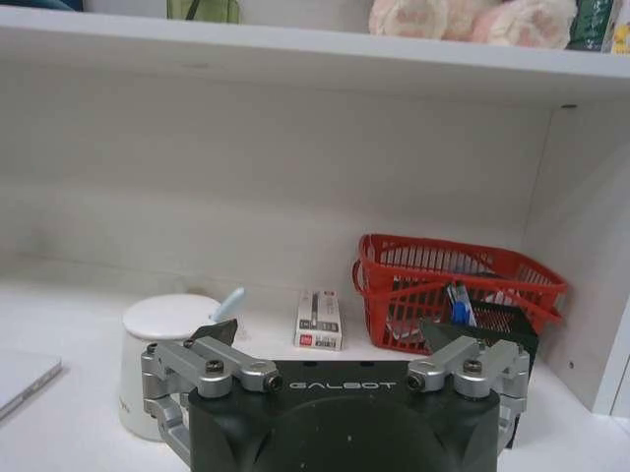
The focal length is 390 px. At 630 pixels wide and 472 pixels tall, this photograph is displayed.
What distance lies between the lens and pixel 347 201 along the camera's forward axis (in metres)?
0.607

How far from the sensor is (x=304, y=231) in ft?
2.054

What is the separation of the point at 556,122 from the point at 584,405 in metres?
0.368

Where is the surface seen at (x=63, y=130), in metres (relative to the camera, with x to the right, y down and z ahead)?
(-0.403, -0.178, 0.624)

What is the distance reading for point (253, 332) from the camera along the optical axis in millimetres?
497

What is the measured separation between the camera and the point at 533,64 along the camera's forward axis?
1.072 ft

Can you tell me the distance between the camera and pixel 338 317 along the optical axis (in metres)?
0.516

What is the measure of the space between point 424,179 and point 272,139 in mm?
242

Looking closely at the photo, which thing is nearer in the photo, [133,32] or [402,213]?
[133,32]

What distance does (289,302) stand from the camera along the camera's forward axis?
0.602 metres

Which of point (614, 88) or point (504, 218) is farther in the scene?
point (504, 218)

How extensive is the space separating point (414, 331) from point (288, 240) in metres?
0.255

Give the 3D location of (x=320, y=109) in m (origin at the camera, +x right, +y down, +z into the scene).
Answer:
(0.015, -0.195, 0.578)

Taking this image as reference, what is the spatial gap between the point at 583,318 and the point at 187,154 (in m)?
0.581

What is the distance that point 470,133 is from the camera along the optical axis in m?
0.566

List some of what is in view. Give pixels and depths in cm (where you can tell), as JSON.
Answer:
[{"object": "red basket", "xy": [457, 275]}, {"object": "white cup", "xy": [138, 393]}, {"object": "blue-capped pen", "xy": [457, 304], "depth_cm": 32.4}, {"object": "small box", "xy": [318, 319], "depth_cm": 50.4}]

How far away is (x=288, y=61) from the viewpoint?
15.51 inches

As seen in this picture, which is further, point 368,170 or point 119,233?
point 119,233
